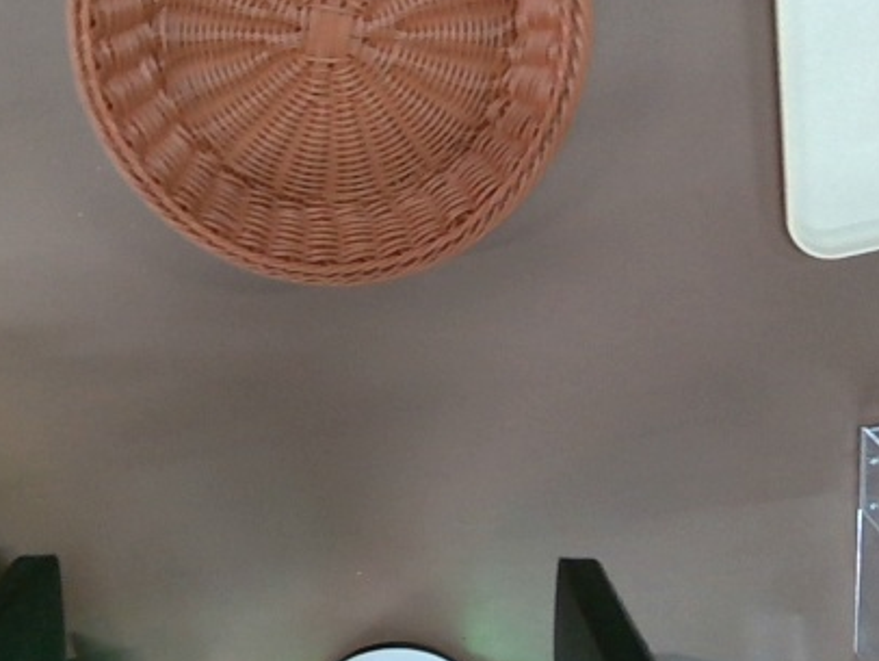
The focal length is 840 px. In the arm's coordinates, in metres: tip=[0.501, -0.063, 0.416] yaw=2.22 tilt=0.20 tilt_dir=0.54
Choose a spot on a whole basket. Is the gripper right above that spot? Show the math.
Whole basket: at (332, 29)
Going straight down, the gripper lands at: (367, 158)
Error right in the picture ≈ -0.020 m
Error up in the picture ≈ 0.079 m
Picture right, in the arm's axes = (cos(yaw), sin(yaw)) = (cos(2.22), sin(2.22)) = (-0.605, 0.797)
Picture up, in the arm's axes = (-sin(yaw), cos(yaw)) = (-0.797, -0.605)
Move = error right × picture right + error up × picture up = -0.020 × (-0.605, 0.797) + 0.079 × (-0.797, -0.605) = (-0.051, -0.064) m
Goal = tip + move = (0.501, -0.063) + (-0.051, -0.064) = (0.450, -0.127) m
Length of the move = √((-0.051)² + (-0.064)²) = 0.082 m
Lined up (within 0.02 m)? 0.082 ≥ 0.02, so no
